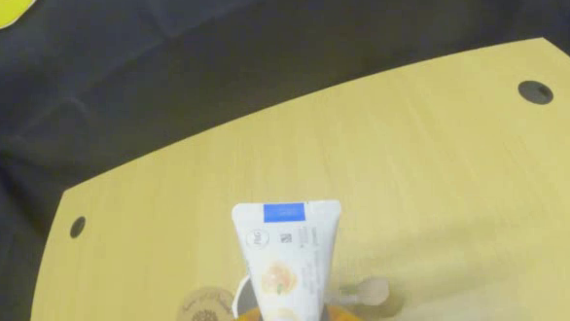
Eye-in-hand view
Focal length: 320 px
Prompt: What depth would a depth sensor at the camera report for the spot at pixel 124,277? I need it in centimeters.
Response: About 39.2 centimeters.

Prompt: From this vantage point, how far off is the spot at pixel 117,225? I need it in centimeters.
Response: About 47.7 centimeters.

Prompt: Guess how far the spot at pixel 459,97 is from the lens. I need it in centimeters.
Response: About 39.2 centimeters.

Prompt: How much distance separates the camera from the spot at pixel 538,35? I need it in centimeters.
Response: About 40.4 centimeters.

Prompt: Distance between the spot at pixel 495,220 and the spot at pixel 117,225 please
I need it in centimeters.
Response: About 55.8 centimeters.

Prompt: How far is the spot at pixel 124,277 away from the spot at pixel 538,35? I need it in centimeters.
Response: About 87.1 centimeters.

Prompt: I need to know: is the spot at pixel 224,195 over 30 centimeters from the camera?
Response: Yes.

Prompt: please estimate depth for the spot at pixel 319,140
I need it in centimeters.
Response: About 43.8 centimeters.

